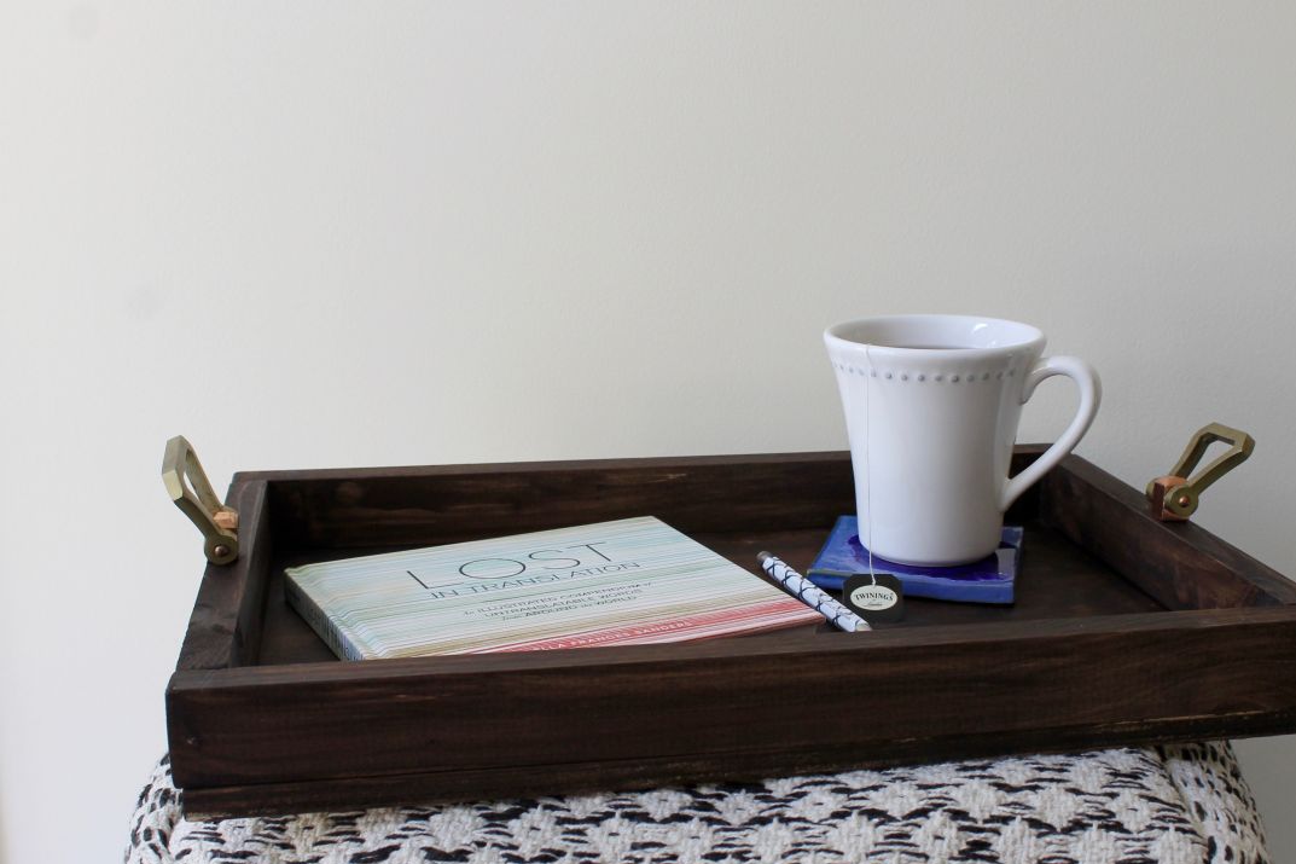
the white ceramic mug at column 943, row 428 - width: 0.12 m.
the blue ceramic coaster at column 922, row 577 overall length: 0.10 m.
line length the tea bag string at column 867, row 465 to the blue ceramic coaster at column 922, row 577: 0.06 m.
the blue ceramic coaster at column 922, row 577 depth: 0.93 m.
